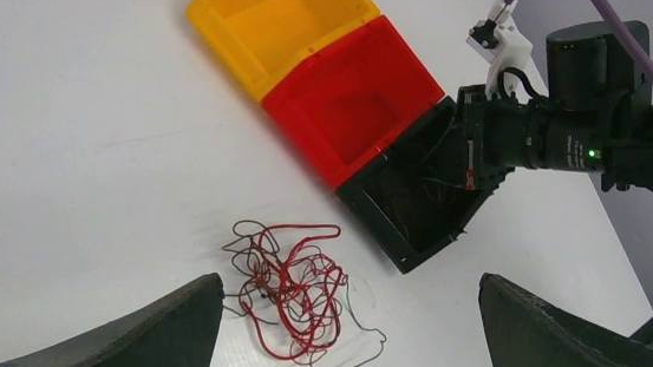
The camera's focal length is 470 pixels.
> What's the distance from my viewpoint to the red open-top plastic bin at column 345, row 104?
(A) 568 mm
(B) 1165 mm
A
> I'm wondering whether the red open-top plastic bin at column 345, row 104 is less wide than 70 mm.
(A) Yes
(B) No
B
> The red open-top plastic bin at column 345, row 104 is how far from the yellow open-top plastic bin at column 276, row 4?
(A) 70 mm
(B) 149 mm
(C) 314 mm
(D) 664 mm
B
